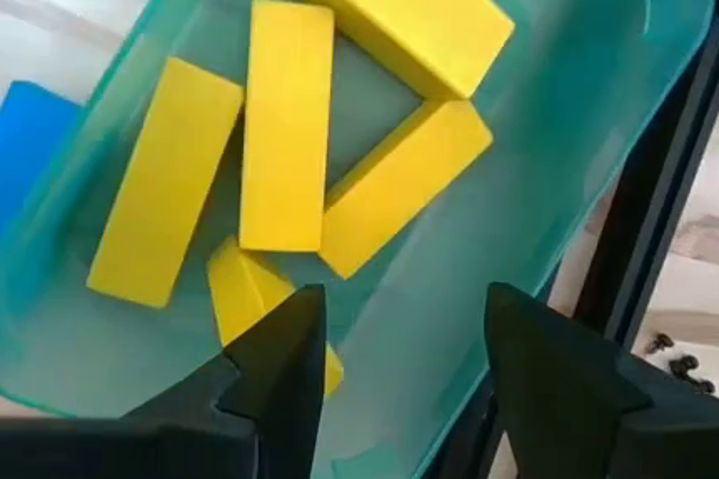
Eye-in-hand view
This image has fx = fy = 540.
For someone facing the camera, would it be right to tell them the blue block at (37, 114) is on their right compared to the yellow wooden bar block at (289, 65)? Answer in JSON.
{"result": "yes"}
If the yellow wooden bar block at (289, 65) rolls and bumps the blue block at (37, 114), does the blue block at (37, 114) get pushed right or left as the camera sees it? Answer in JSON.
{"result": "left"}
